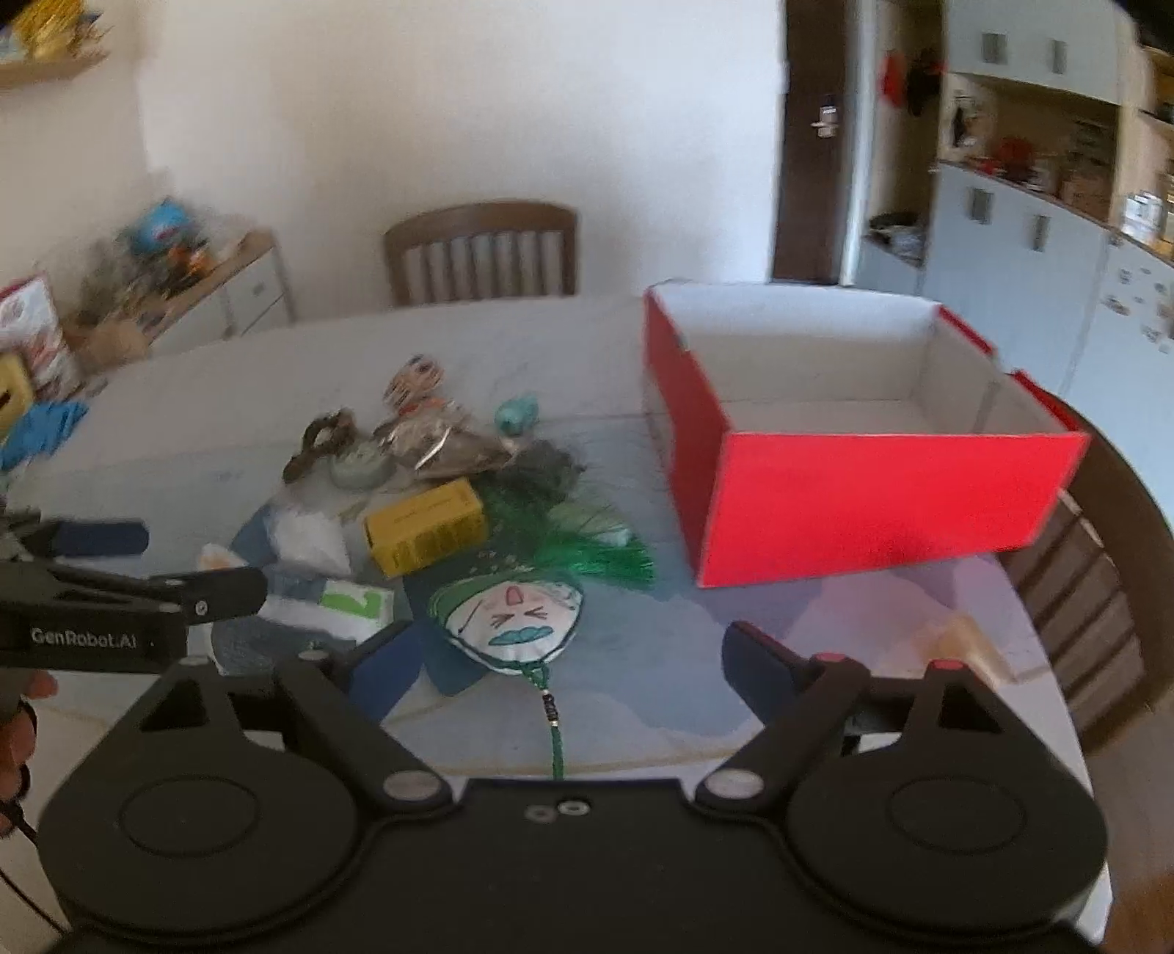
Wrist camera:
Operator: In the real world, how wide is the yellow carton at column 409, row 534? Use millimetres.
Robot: 42 mm
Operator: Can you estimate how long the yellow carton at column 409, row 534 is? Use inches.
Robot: 3 in
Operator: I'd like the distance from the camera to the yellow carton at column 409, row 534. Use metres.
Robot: 0.32 m
